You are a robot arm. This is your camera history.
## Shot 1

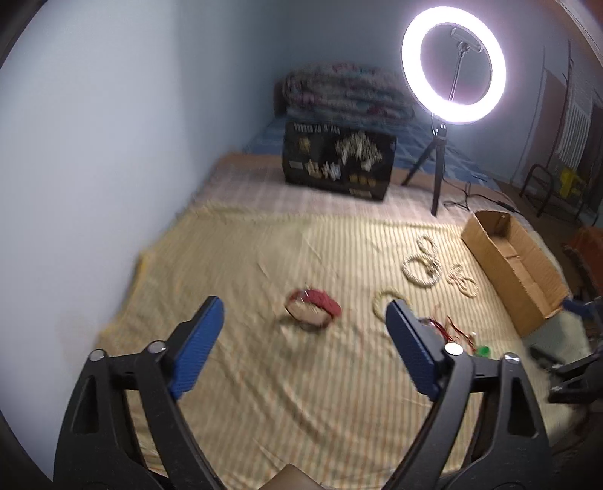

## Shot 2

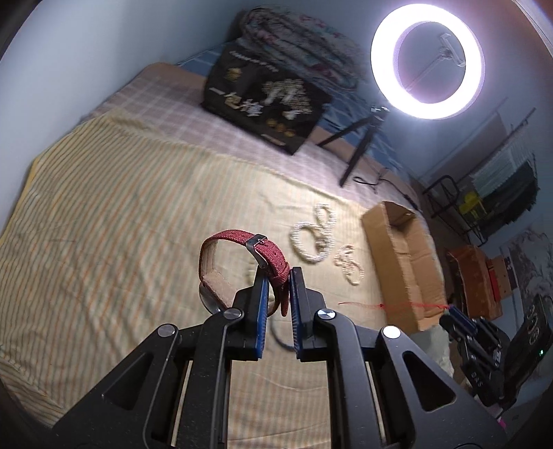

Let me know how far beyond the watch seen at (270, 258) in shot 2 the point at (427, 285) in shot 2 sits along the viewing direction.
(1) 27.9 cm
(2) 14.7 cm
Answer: 1
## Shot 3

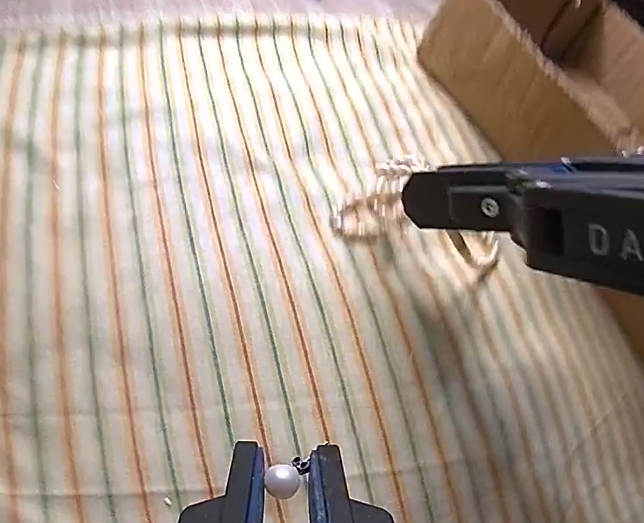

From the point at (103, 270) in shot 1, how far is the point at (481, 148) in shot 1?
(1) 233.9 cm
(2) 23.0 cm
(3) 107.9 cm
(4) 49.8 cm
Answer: 1
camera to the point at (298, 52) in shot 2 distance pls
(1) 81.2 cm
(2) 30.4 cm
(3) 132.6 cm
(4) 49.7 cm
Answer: 1
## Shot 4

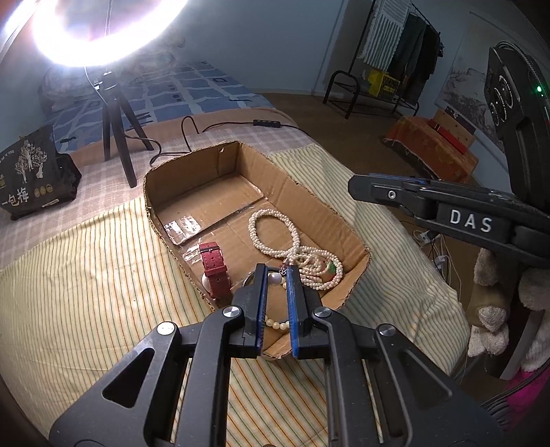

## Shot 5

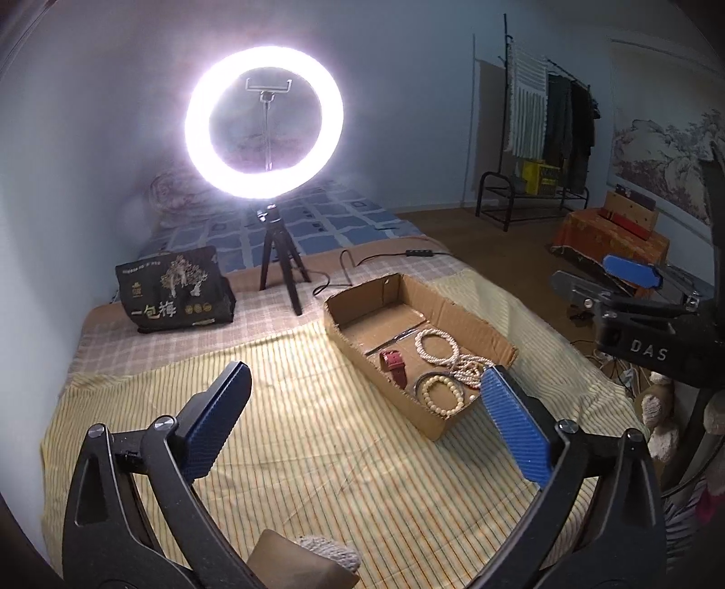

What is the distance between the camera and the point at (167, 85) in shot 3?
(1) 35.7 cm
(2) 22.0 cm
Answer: 2
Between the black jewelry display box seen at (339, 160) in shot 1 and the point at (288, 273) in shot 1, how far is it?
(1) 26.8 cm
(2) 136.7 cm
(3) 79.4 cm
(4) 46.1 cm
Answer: 1
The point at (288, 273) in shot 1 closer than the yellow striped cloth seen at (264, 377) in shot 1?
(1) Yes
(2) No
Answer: 2
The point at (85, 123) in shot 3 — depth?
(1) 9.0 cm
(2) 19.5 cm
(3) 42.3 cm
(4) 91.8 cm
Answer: 2
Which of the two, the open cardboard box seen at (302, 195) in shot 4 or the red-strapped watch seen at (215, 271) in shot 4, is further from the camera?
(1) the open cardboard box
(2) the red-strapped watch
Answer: 1
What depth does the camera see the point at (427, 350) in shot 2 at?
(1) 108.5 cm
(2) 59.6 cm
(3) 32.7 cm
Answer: 3
